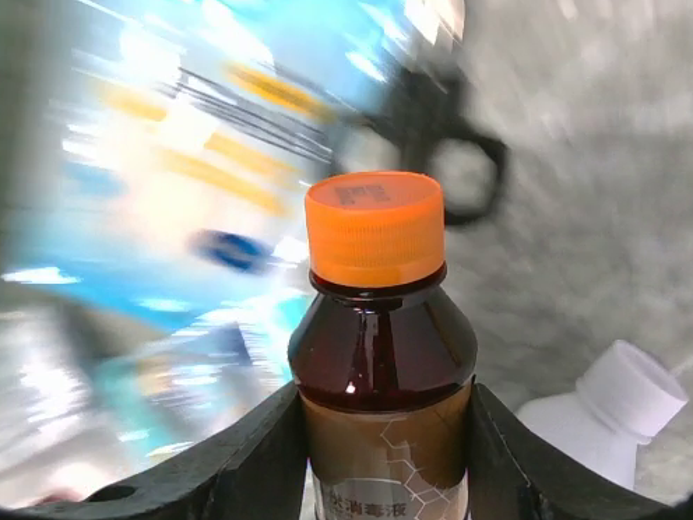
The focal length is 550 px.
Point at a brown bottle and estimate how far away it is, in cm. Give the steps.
Pixel: (382, 345)
Edges: (294, 376), (471, 376)
Apparent size = 471 - 294 = 177 px
Actual size ~ 3.9 cm
Distance = focal length * actual size / apparent size = 550 * 3.9 / 177 = 12.1 cm
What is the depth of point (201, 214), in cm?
18.6
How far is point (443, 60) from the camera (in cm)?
16.6
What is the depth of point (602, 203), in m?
0.179
